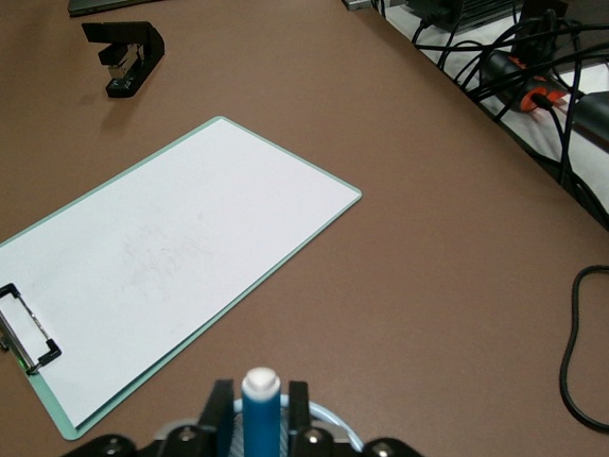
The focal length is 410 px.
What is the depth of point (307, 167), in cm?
42.3
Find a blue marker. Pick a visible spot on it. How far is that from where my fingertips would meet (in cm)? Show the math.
Where the fingertips would meet: pixel (263, 406), depth ≈ 16.4 cm
Blue marker: pixel (260, 383), depth ≈ 15.2 cm
Ahead = object depth - fingertip depth = 15.2 - 16.4 = -1.2 cm
Right of the fingertips ≈ 0.0 cm
Down from the fingertips ≈ -1.3 cm
Distance = √(ahead² + right² + down²) = √((-1.2)² + 0.0² + (-1.3)²) = 1.8 cm
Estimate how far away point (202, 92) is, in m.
0.541
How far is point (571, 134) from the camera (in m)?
0.437
